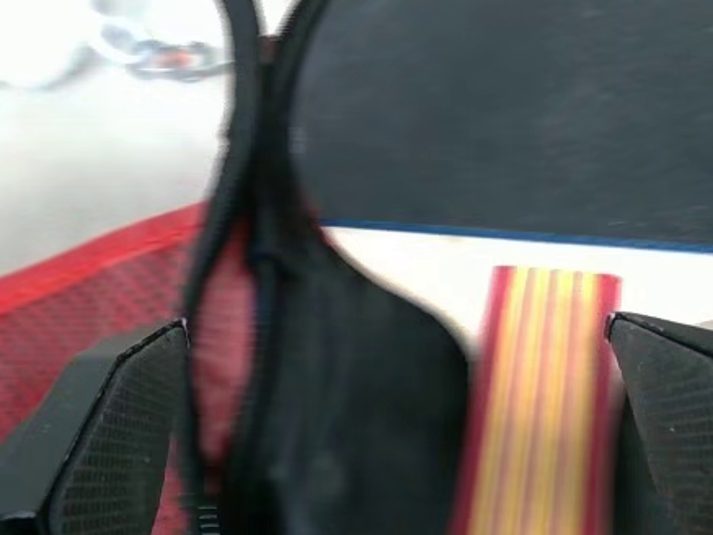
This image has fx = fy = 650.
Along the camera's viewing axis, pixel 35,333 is 162 millimeters out.
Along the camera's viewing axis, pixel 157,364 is 89 millimeters out.
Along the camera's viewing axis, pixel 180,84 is 212 millimeters out.
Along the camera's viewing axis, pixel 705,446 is 79 millimeters out.
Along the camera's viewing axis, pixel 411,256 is 158 millimeters out.
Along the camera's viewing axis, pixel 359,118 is 181 millimeters out.
